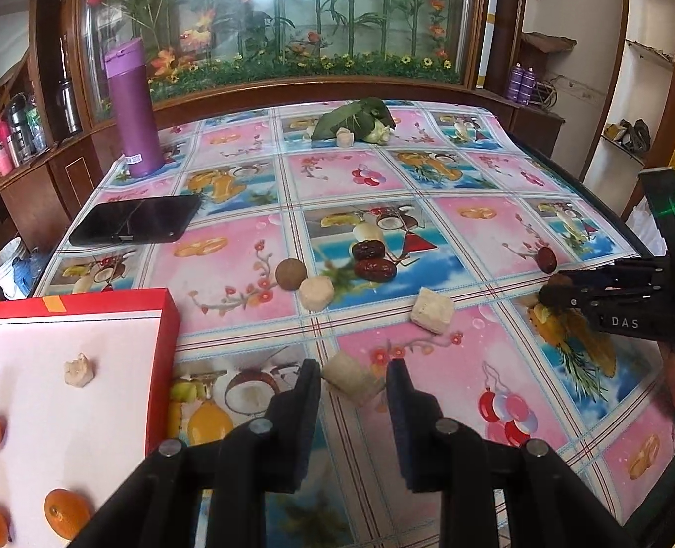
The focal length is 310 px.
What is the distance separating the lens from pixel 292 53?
104.0cm

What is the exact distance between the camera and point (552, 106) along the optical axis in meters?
1.21

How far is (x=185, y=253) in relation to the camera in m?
0.26

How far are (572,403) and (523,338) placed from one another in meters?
0.07

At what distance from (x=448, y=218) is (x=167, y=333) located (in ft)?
0.91

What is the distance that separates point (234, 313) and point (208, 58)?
1.29m

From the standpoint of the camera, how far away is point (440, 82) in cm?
117.9

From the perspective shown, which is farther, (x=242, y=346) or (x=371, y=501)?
(x=242, y=346)

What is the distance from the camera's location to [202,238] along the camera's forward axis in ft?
0.88

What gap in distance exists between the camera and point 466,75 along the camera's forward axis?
1163mm

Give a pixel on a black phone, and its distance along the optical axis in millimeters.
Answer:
[137,225], 270 millimeters

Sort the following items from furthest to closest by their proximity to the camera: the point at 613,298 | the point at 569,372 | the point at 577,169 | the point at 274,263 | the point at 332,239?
the point at 577,169 > the point at 332,239 > the point at 274,263 > the point at 569,372 > the point at 613,298

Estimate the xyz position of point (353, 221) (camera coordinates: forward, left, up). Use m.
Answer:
(0.288, -0.015, 0.050)

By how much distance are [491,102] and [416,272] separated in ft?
4.66

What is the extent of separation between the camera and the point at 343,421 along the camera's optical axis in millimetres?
155

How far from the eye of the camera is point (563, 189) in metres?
0.40

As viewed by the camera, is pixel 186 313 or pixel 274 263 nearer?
pixel 186 313

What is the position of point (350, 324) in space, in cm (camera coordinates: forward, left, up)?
(20.4, -0.9, -3.4)

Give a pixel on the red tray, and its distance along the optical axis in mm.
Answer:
(163,339), 163 mm

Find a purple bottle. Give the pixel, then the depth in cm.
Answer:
[131, 107], 31.5 cm

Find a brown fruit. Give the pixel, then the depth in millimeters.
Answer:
(291,273), 216 millimeters
